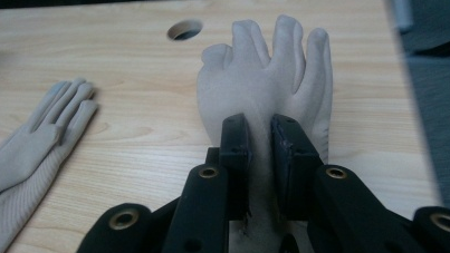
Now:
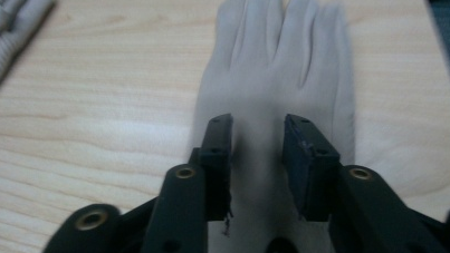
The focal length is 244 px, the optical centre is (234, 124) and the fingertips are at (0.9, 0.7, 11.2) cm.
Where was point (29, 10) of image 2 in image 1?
[77, 121]
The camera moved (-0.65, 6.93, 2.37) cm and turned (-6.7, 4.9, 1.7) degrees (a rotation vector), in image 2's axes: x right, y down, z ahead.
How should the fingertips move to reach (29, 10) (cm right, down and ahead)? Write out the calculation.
In image 1: (77, 121)
Lens distortion: small
Without the rotation = (77, 121) rotated by (6.7, -4.9, -1.7) degrees = (44, 97)
Shift in y = 97 - 10 = 87 px
Pixels from centre = 97 - 124 = -27 px
Depth = (focal length * move down - pixels from centre * move ahead) / shift = (244 * 6.93 - (-27) * 2.37) / 87 = (1690.92 - (-63.99)) / 87 = 1754.91 / 87 = 20.2 cm
Right of the camera ≈ -17.1 cm
Down from the camera ≈ -9.5 cm
From the fingertips = (right, down, depth) - fingertips = (-17.1, -9.5, 20.2) - (0.9, 0.7, 11.2) = (-18.0, -10.2, 9.0) cm
Is that point where the fingertips would close? no
